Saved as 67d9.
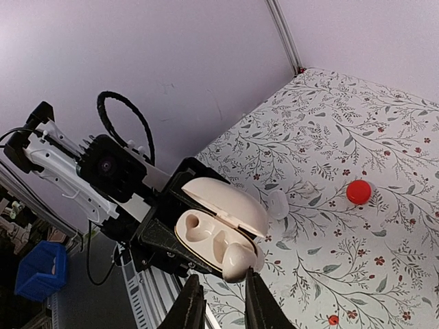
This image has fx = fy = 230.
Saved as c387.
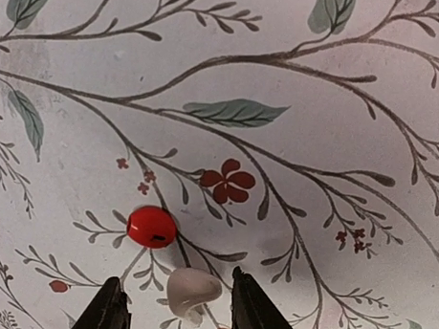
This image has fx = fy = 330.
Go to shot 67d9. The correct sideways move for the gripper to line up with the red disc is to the right.
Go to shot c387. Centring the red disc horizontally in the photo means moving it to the right.
